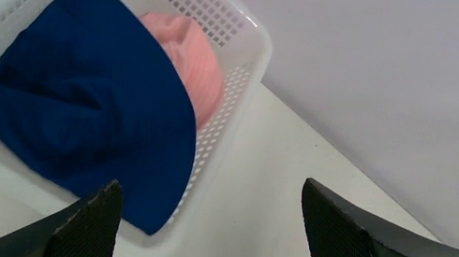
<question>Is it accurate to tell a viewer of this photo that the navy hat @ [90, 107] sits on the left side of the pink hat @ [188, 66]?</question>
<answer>yes</answer>
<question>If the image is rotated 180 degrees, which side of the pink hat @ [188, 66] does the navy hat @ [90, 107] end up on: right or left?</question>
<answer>right</answer>
